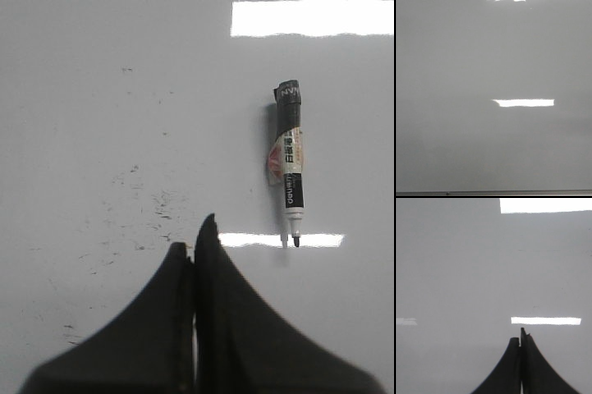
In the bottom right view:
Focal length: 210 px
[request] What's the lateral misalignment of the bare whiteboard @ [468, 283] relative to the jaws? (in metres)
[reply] 0.089 m to the left
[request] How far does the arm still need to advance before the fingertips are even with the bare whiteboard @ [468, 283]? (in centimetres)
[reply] 24.0 cm
